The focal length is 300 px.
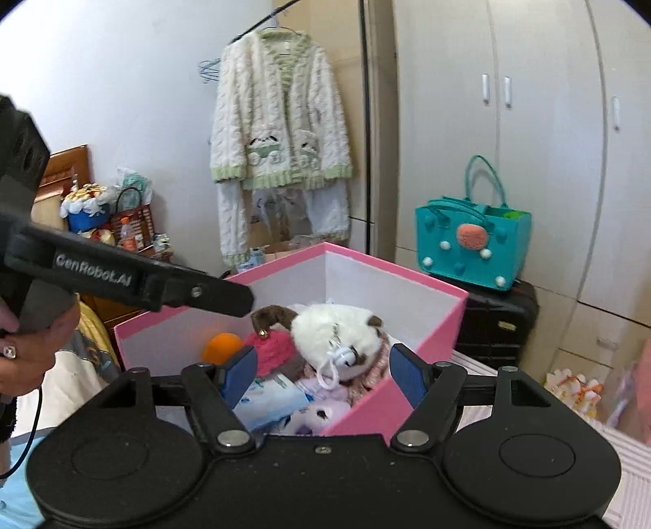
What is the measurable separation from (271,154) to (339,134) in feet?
0.963

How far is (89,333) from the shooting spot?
0.853m

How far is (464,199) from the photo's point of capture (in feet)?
2.786

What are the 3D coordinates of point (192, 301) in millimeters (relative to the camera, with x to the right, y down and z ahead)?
(-60, 9, 131)

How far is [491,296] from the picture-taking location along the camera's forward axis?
0.740m

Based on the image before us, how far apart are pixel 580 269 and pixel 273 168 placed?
1099 millimetres

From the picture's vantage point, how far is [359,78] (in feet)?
3.413

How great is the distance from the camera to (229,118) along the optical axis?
0.893 m

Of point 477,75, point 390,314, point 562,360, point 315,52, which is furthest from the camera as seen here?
point 315,52

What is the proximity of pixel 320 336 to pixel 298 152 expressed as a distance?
0.977m

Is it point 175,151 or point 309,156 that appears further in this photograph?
point 175,151

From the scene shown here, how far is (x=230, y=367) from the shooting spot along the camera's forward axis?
0.107m

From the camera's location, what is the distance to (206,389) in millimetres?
79

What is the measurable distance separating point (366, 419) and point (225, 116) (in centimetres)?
103.9

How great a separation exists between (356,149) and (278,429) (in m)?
1.206

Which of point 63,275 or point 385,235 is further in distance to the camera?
point 385,235

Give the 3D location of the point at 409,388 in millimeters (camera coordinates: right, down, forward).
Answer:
(32, 39, 105)

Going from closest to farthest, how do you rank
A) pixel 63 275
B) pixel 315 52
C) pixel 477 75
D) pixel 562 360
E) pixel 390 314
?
1. pixel 63 275
2. pixel 390 314
3. pixel 477 75
4. pixel 562 360
5. pixel 315 52

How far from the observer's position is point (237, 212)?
3.593ft

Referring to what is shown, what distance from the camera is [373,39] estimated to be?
0.922 m

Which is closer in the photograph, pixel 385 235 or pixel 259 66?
pixel 259 66

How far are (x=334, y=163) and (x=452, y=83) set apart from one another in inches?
21.96

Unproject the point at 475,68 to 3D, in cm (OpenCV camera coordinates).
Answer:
(47.4, -66.5, 67.0)
